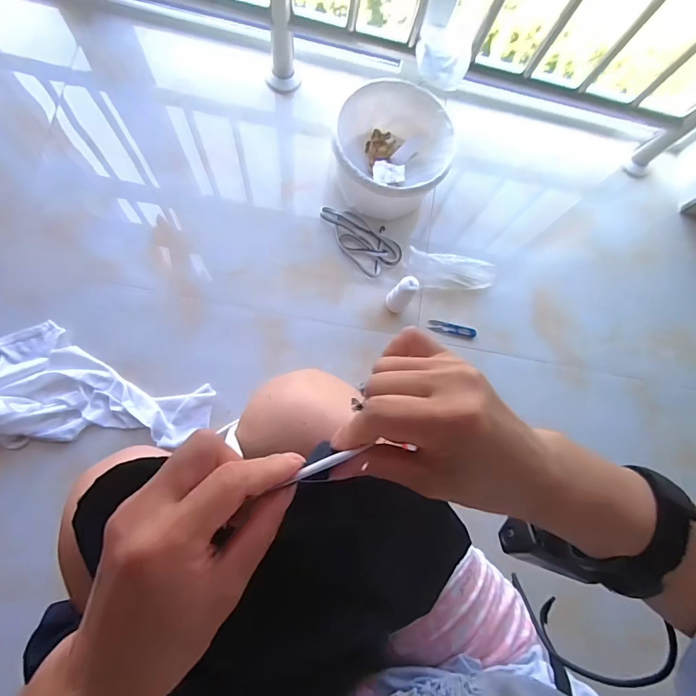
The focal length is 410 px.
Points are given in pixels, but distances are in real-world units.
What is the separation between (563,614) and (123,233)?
1.41 m

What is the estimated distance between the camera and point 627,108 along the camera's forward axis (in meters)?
0.82

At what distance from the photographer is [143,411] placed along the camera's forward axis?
73.7 centimetres

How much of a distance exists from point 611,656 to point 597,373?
1.790 ft

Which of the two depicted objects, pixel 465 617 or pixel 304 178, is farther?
pixel 304 178

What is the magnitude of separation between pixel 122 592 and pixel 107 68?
4.140ft

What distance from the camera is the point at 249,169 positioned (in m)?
1.21

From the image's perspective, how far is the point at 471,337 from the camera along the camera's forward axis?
2.744ft

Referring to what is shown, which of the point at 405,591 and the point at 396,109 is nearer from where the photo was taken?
the point at 405,591

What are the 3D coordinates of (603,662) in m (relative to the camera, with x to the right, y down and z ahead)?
(0.499, 0.613, 0.804)

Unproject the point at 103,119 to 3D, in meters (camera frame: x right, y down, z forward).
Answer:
(-0.665, -0.621, 1.121)

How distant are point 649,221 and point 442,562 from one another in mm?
971

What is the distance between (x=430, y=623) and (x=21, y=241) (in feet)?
3.17

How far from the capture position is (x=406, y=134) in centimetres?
85.6

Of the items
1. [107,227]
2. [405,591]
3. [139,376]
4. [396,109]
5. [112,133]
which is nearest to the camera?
[405,591]

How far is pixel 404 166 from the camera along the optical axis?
829mm

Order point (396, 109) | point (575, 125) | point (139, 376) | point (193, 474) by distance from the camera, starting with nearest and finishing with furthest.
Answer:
point (193, 474) < point (139, 376) < point (396, 109) < point (575, 125)

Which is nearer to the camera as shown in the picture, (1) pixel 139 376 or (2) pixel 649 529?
(2) pixel 649 529

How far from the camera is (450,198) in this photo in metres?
1.10

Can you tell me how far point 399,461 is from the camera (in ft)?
0.72

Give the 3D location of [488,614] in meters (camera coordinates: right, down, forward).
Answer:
(0.120, 0.228, 0.352)

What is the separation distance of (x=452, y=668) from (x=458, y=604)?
4.6 centimetres

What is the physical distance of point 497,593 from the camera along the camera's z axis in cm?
37.4
